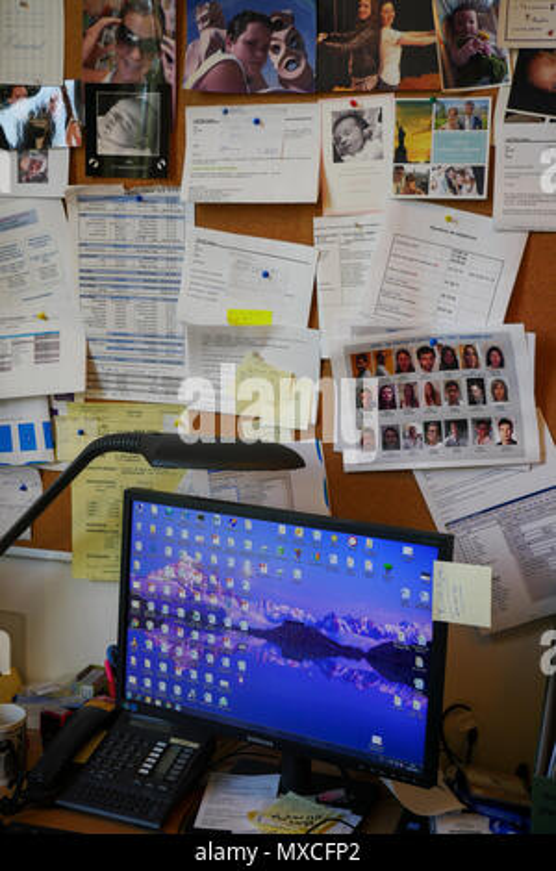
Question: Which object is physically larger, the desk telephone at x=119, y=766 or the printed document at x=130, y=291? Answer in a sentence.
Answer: The printed document is the larger one.

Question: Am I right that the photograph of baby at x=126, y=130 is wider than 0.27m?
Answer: No

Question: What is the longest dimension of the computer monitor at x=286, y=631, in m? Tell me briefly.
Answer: around 0.43m

